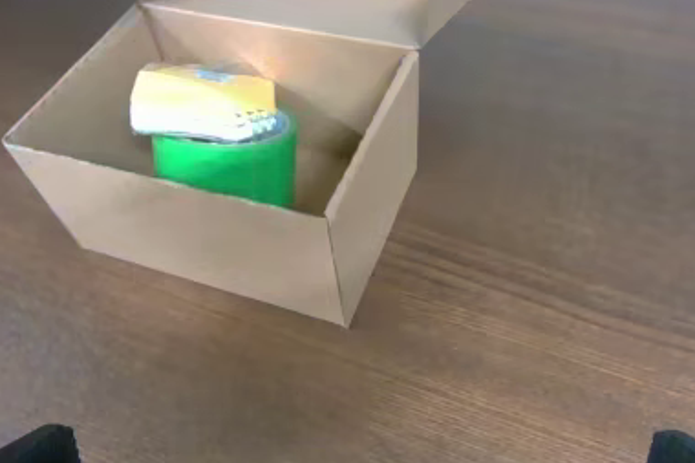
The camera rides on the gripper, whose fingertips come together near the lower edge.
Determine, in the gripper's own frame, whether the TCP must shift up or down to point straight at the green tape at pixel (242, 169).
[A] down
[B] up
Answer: A
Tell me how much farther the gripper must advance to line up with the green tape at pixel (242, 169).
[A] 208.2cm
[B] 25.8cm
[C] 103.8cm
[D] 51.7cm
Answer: B
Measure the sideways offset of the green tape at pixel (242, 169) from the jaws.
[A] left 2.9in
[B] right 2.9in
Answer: A
